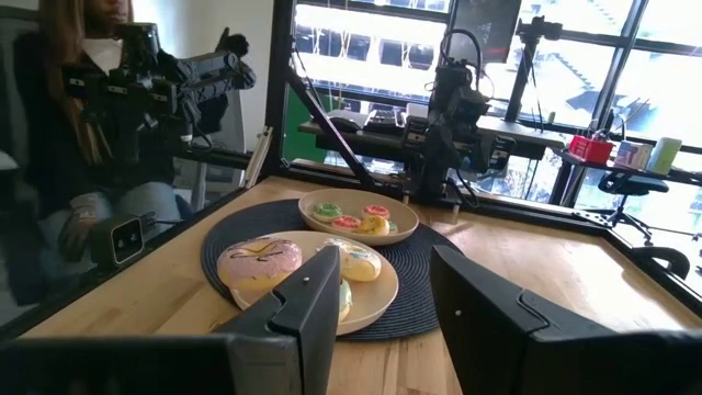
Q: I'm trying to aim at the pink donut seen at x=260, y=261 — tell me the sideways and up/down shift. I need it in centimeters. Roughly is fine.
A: left by 10, then down by 12
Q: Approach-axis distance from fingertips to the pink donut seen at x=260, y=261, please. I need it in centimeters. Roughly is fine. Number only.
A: 20
